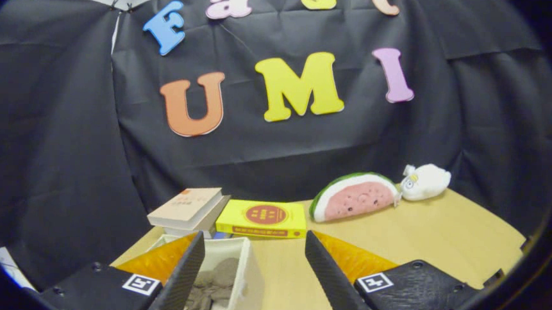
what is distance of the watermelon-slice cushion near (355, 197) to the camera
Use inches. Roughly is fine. roughly 24 inches
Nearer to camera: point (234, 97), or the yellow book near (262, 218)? the yellow book near (262, 218)
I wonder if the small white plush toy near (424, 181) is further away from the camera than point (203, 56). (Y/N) N
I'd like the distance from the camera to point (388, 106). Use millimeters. roughly 835 millimeters
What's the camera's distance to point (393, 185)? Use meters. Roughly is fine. roughly 0.61 meters
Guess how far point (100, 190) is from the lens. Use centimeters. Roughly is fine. roughly 73 centimeters
